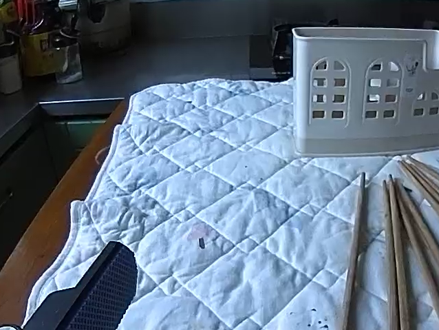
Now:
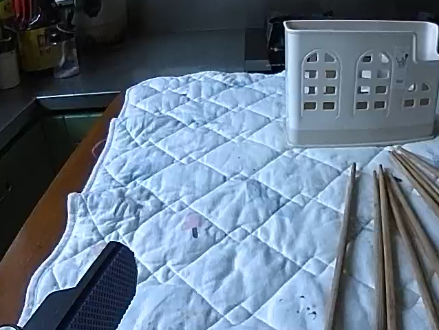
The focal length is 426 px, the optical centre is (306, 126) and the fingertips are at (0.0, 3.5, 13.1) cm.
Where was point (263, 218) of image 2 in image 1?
[272, 228]
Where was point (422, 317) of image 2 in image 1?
out of view
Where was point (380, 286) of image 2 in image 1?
[392, 298]
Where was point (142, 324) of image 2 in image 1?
out of view
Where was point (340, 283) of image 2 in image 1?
[352, 296]
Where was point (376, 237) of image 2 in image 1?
[388, 248]
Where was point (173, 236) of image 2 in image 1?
[180, 247]
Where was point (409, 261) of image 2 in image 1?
[422, 273]
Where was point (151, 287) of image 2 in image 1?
[157, 299]
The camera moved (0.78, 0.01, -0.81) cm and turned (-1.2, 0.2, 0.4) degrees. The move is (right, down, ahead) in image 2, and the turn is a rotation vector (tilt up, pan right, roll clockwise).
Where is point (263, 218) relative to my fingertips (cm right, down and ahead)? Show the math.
Match in image 1: (272, 228)
Lens distortion: small
Corrected for the turn = (272, 228) rotated by (1.2, -0.2, -0.4) degrees = (271, 219)
Shift in x = 271 - 263 = 8 px, too small to triangulate
Estimated depth ~ 38.8 cm
Right of the camera = (x - centre x) * depth / focal length = (263 - 306) * 38.8 / 426 = -3.9 cm
Down from the camera = (y - centre y) * depth / focal length = (218 - 126) * 38.8 / 426 = 8.4 cm
From the fingertips = (right, down, depth) - fingertips = (-3.9, 8.4, 38.8) - (0.0, 3.5, 13.1) = (-3.9, 4.9, 25.7) cm
Between the fingers? no
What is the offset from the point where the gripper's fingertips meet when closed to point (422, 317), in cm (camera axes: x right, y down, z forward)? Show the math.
Match in image 1: out of view, so can't triangulate
Estimated depth ~ 27.4 cm
Right of the camera ~ 8.3 cm
Down from the camera ~ 13.7 cm
From the fingertips = (right, down, depth) - fingertips = (8.3, 13.7, 27.4) - (0.0, 3.5, 13.1) = (8.3, 10.2, 14.3) cm
Between the fingers? no
